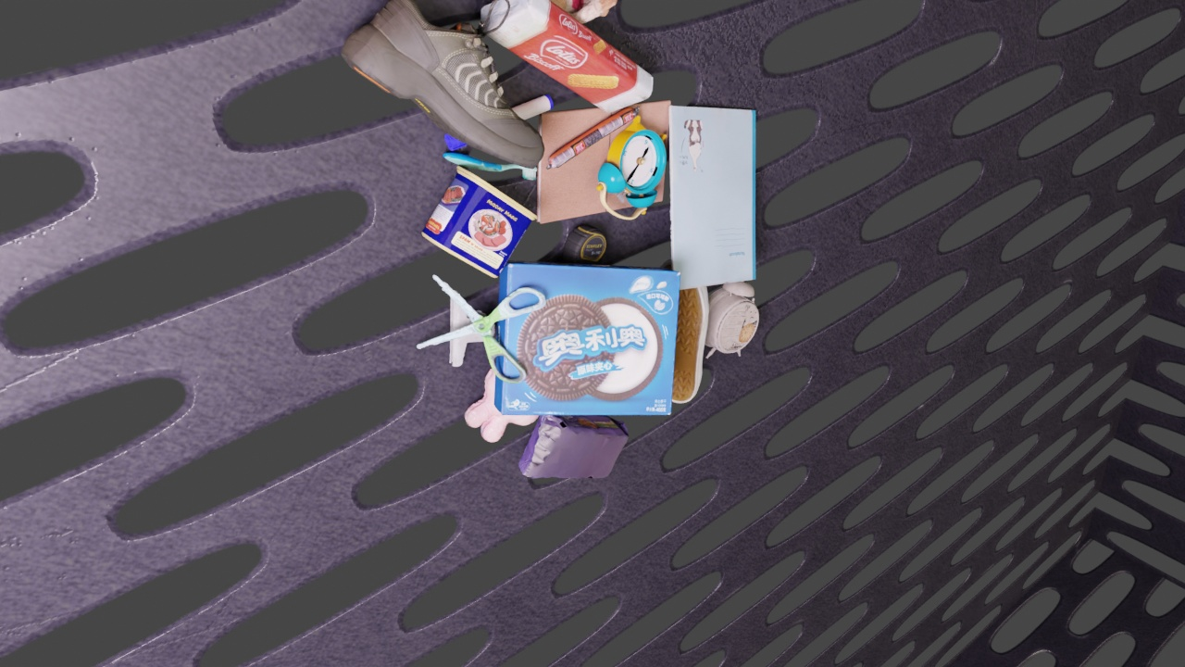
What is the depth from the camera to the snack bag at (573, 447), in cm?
125.0
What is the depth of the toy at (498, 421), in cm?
116.2
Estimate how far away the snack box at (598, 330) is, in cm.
111.9
